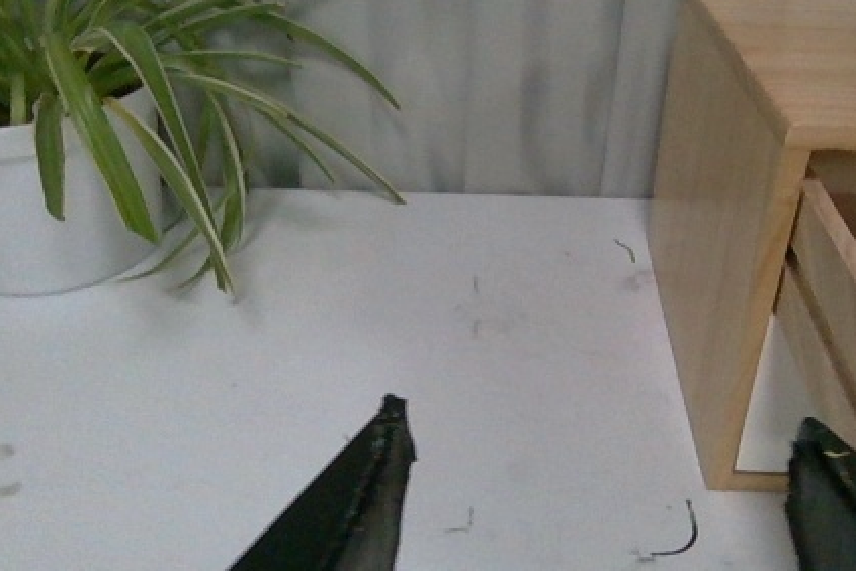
700 mm forward along the gripper axis — would that still leave it short of the potted spider plant at (79, 84)? (yes/no) No.
To grab the potted spider plant at (79, 84), do I steer left or right? Left.
